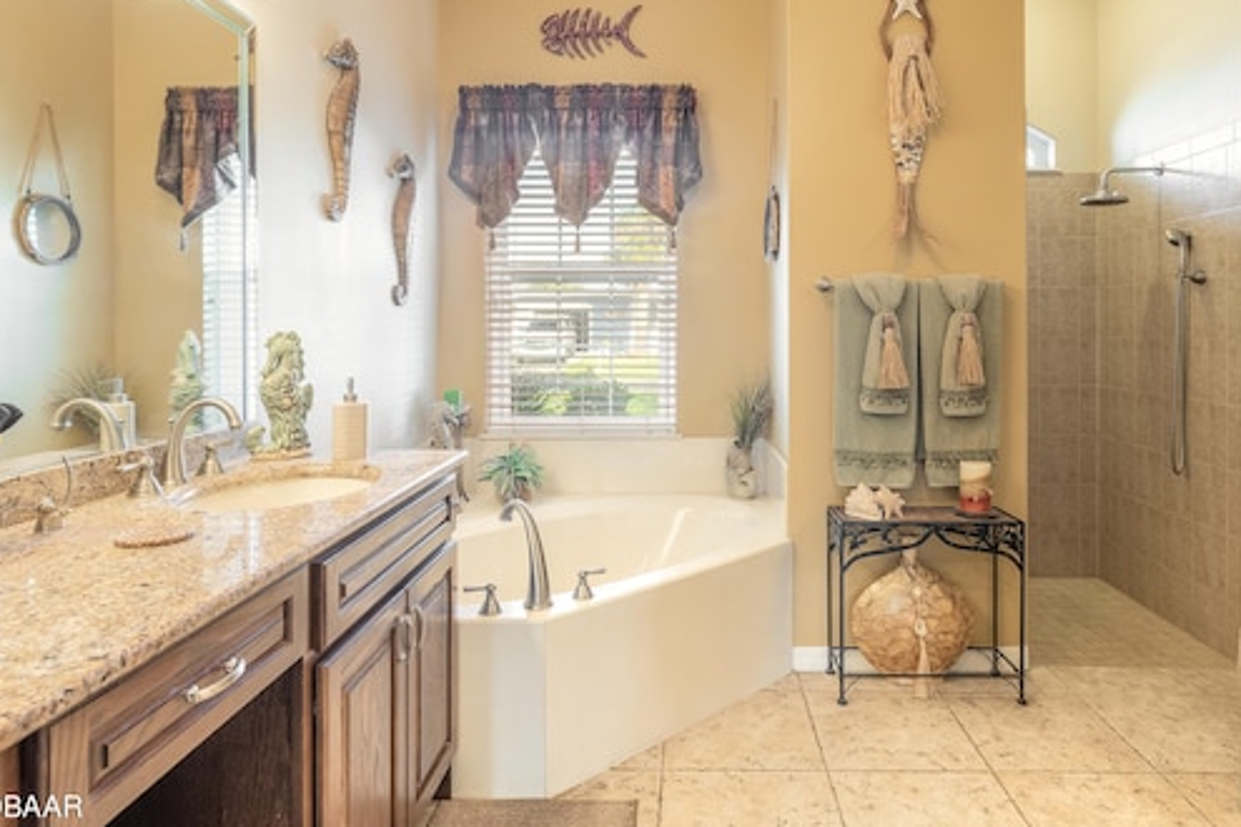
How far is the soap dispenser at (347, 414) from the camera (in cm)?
198.6
